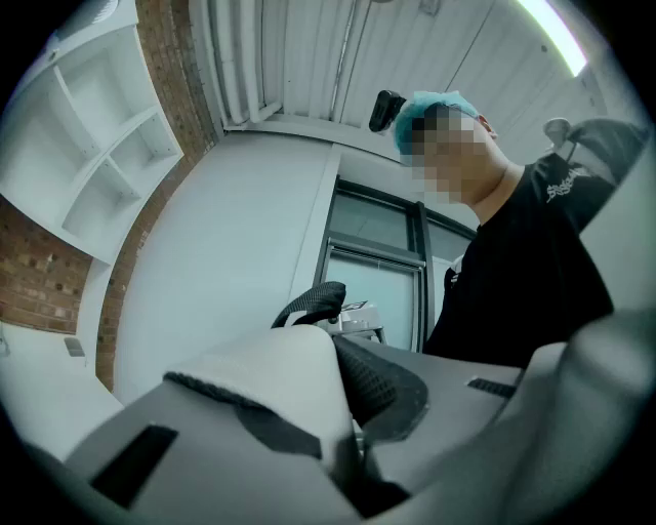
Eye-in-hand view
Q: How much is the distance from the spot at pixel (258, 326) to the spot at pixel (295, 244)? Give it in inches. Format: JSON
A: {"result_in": 18.0}
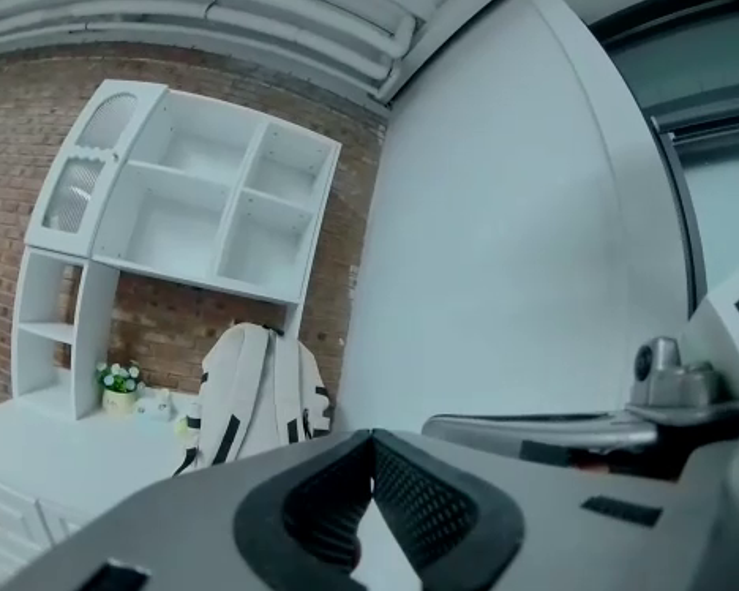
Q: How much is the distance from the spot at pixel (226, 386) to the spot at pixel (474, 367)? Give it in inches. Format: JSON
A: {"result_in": 24.3}
